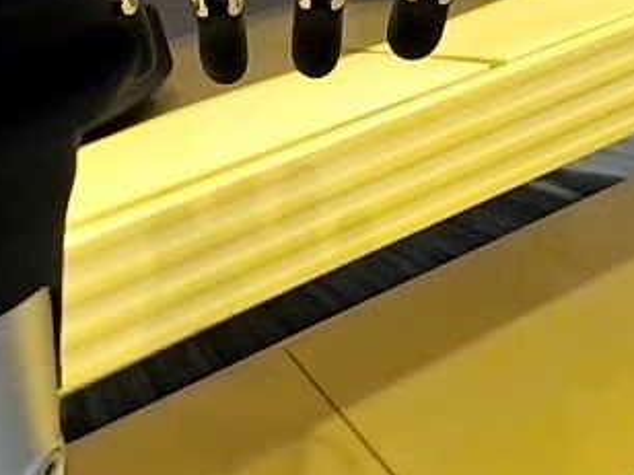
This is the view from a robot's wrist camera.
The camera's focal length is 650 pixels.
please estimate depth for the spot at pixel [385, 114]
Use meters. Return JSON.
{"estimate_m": 0.209}
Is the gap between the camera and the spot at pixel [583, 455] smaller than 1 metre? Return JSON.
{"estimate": true}
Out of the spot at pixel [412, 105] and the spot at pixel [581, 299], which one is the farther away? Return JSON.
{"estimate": "spot at pixel [581, 299]"}
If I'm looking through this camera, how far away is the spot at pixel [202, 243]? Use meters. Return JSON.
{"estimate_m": 0.194}
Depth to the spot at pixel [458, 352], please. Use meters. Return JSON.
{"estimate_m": 0.668}
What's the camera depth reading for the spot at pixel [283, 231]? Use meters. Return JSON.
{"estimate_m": 0.204}
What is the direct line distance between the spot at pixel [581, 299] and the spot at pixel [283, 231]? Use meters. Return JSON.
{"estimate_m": 0.584}
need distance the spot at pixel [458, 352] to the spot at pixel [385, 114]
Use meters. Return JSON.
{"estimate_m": 0.498}
